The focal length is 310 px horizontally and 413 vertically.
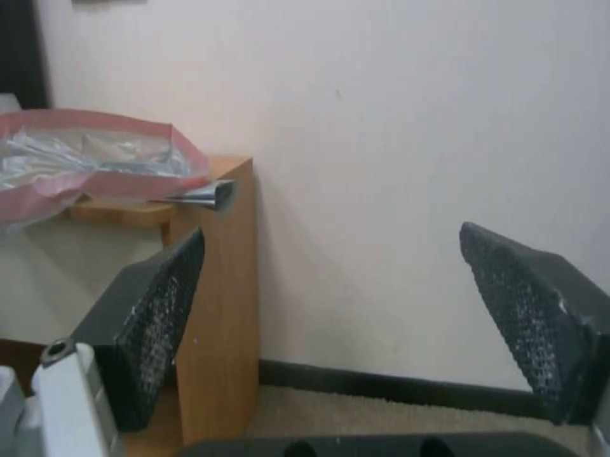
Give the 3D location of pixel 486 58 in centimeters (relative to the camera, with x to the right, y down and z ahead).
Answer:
(33.9, -23.8, 57.3)

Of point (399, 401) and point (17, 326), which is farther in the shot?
point (399, 401)

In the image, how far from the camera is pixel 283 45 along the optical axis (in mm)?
619

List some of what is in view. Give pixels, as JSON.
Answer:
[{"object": "bag", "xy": [94, 162]}]

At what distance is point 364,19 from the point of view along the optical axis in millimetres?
586

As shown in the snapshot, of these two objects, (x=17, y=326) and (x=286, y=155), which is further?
(x=286, y=155)

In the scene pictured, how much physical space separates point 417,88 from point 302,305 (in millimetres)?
436

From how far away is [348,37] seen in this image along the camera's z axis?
0.60 m

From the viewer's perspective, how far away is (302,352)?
0.77m

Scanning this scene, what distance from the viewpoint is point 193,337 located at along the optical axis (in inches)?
17.35

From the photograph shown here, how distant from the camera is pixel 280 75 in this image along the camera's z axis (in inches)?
24.91

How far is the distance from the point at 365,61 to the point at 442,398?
24.45 inches

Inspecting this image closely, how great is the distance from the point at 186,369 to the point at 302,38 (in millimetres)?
495

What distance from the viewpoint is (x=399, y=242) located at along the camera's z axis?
67.6 centimetres

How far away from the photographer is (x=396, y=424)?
72.2 cm

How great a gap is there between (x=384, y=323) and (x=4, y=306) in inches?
27.05

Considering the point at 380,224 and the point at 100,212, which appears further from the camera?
the point at 380,224

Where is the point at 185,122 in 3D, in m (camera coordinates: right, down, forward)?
(-0.267, -0.174, 0.680)
